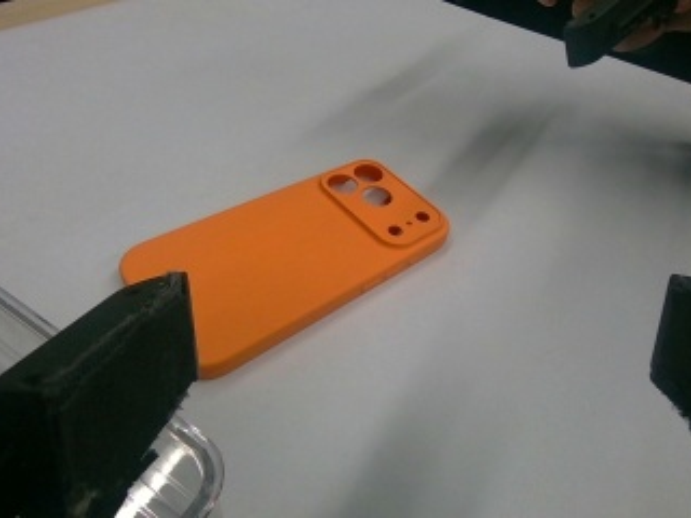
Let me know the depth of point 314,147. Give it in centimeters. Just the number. 30.3
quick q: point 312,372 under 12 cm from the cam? No.
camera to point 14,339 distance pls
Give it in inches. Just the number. 7.5
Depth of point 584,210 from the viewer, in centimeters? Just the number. 29.3
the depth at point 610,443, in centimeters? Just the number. 18.6
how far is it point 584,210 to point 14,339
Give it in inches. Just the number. 12.1
